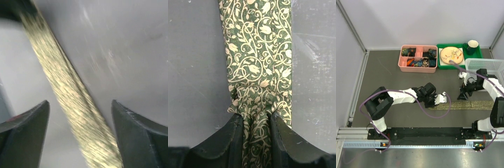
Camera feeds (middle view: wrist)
The depth of point column 269, row 3 is 133mm.
The camera sees point column 213, row 9 at a depth of 141mm.
In this image, the depth of point column 252, row 156 is roughly 125mm.
The z-distance from the camera to point column 304, row 27 is 140mm.
Along the camera's viewing axis, point column 170, row 93 is 156mm out.
The distance between the lens and point column 276, row 110 is 141mm.
The image puts point column 280, row 85 at a depth of 142mm.
